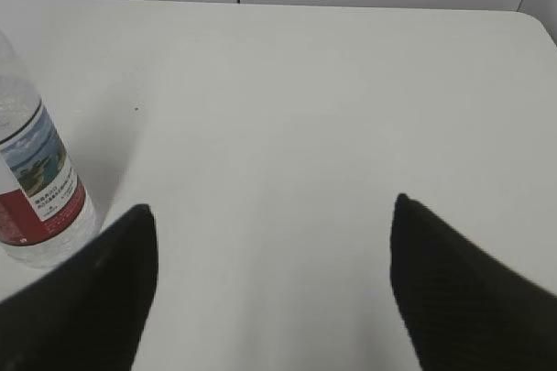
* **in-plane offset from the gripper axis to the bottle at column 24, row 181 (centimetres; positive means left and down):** 14.3, 6.0
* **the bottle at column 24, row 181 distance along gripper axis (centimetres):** 13.4
